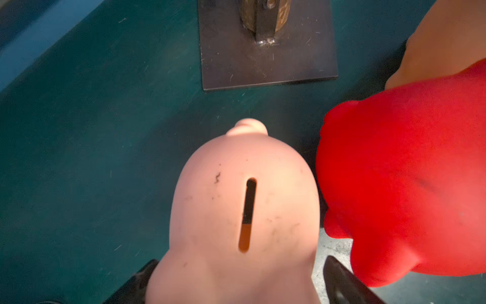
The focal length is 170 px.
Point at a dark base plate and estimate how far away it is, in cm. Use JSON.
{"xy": [238, 63], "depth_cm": 18.3}
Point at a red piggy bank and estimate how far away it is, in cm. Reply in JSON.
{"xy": [402, 150], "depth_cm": 8.8}
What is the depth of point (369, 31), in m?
0.179
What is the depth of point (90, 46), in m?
0.196
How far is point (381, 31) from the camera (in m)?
0.178
